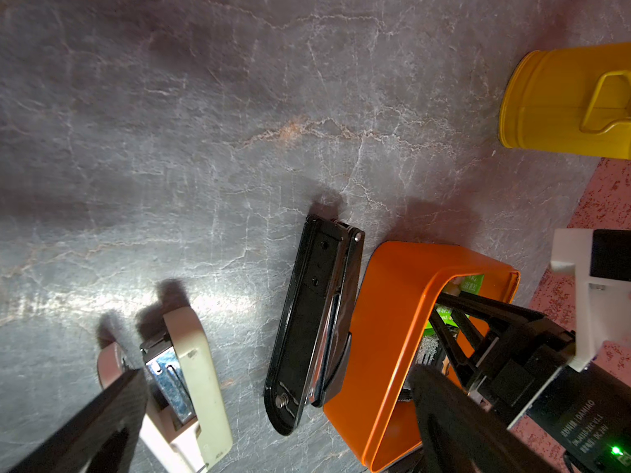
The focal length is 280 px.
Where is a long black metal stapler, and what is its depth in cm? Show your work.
Pixel: (306, 374)
Edge pixels: (292, 431), (342, 223)
Apparent size = sqrt((342 - 292)**2 + (431 - 223)**2) = 214 px
Real size ~ 14.1 cm
Depth = focal length * real size / apparent size = 280 * 14.1 / 214 = 18.4 cm
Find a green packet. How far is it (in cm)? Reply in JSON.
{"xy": [471, 284], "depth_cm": 30.1}
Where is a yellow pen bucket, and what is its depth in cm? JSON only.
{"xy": [593, 100], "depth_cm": 22.7}
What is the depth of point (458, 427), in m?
0.072
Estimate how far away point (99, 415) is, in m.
0.072
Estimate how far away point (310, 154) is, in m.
0.177
